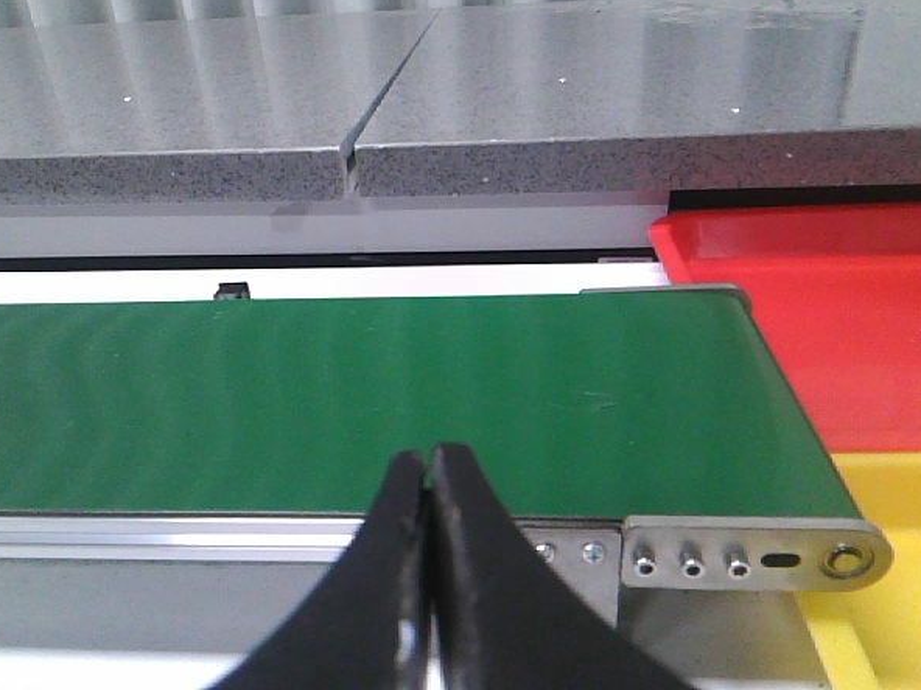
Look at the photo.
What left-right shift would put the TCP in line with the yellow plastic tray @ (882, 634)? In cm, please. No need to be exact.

right 16 cm

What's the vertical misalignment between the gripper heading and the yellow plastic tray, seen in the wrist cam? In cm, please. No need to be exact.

down 14 cm

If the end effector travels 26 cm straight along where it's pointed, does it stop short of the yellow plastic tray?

no

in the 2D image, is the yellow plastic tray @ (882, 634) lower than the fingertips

yes

